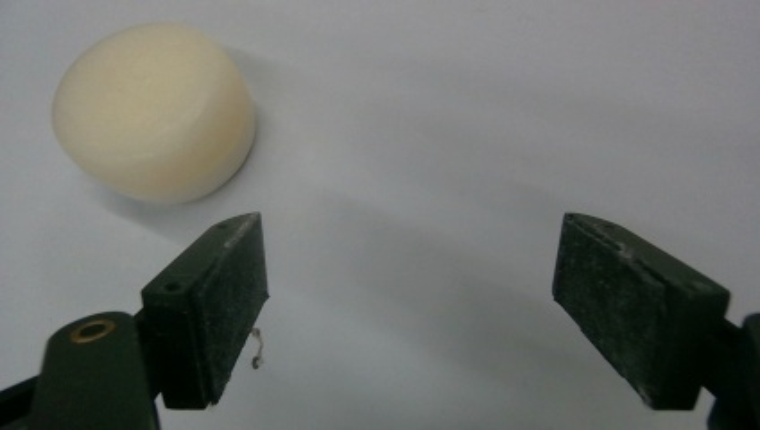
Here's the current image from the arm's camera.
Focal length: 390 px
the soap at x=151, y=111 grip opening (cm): 6.8
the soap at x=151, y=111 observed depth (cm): 13.0
